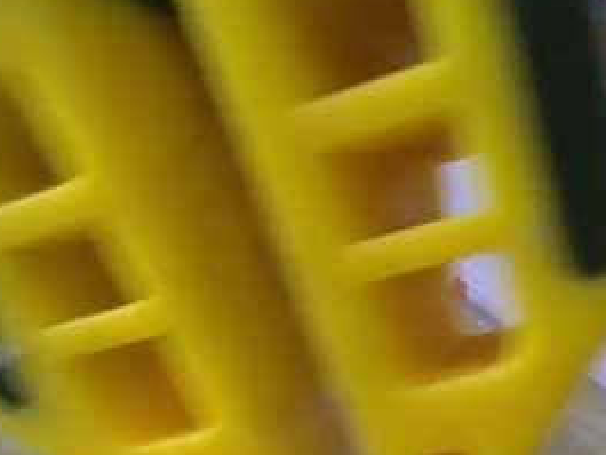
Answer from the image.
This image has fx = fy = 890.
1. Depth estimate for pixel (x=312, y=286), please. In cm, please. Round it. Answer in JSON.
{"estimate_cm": 6}
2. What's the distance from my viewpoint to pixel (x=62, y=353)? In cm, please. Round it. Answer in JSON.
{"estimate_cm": 7}
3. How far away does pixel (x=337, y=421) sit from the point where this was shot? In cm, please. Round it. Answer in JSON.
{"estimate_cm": 8}
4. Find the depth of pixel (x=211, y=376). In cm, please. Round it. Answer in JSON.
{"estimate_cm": 7}
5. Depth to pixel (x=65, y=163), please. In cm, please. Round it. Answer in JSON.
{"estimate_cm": 7}
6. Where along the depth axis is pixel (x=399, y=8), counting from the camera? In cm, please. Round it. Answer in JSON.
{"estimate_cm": 6}
